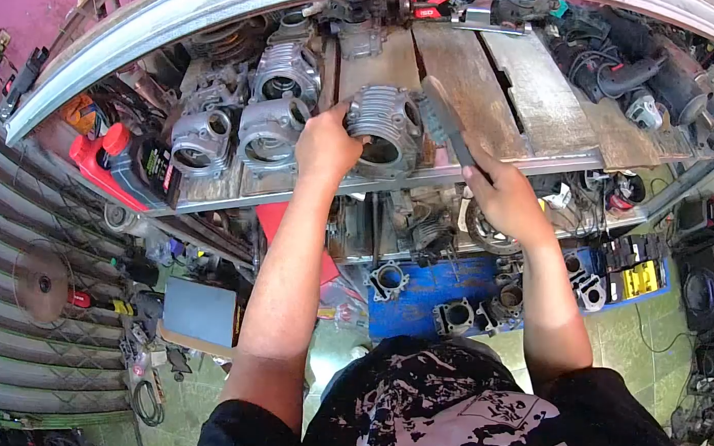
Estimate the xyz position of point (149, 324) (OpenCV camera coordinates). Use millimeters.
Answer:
(-1302, 642, 1576)

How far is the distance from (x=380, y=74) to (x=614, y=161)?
0.516 m

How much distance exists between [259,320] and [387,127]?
308mm

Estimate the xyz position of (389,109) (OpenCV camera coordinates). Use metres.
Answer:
(0.044, -0.163, 0.431)

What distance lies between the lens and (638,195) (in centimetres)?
83.3

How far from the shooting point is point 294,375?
13.65 inches

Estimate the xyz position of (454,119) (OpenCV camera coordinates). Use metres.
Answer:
(0.137, -0.148, 0.416)

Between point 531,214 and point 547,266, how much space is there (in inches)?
2.64

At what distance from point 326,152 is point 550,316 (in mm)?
349

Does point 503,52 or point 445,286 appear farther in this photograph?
point 445,286

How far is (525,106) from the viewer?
1.724 ft

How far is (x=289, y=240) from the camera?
369 mm

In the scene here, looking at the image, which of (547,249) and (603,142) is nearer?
(547,249)

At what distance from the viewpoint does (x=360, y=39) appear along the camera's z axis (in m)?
0.594

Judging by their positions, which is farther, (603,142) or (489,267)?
(489,267)

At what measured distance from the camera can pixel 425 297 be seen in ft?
3.241

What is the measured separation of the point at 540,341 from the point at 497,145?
33.9 centimetres

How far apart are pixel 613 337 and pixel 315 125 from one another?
5.770 feet

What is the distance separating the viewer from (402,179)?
0.502 m

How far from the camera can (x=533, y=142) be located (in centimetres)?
49.7

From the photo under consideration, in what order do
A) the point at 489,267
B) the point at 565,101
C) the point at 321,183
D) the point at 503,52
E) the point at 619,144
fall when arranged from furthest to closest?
the point at 489,267 > the point at 503,52 > the point at 565,101 > the point at 619,144 > the point at 321,183

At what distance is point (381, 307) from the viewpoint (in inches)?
39.80

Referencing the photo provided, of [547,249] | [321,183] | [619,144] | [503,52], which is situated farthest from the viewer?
[503,52]
